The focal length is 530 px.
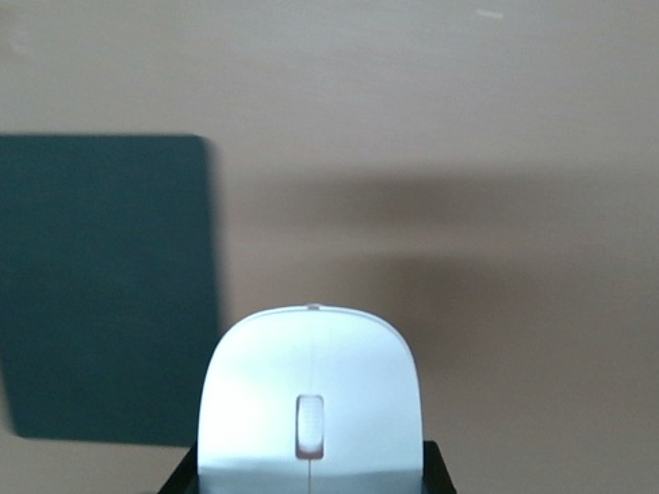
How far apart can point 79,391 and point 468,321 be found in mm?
262

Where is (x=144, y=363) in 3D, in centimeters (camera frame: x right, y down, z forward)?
(-12.1, 7.6, 34.2)

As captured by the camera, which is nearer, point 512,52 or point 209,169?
point 512,52

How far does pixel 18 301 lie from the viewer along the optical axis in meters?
0.340

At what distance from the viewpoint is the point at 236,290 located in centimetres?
32.2

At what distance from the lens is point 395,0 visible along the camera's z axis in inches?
10.56

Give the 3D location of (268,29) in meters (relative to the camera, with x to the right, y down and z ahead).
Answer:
(-0.032, -0.114, 0.279)

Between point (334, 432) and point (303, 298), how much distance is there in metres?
0.183

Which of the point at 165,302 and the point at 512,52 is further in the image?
the point at 165,302

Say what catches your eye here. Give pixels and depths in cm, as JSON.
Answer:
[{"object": "white mouse", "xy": [309, 440], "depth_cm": 13.6}]

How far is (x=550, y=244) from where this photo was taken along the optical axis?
0.292m

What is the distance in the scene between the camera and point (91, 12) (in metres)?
0.287

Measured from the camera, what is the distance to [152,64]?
291 millimetres

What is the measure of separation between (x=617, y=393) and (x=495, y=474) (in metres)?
0.094

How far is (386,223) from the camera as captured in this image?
0.300 meters

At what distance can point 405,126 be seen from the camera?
11.19 inches

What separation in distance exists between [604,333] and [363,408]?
0.225m

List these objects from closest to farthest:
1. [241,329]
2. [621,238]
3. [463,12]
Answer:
1. [241,329]
2. [463,12]
3. [621,238]
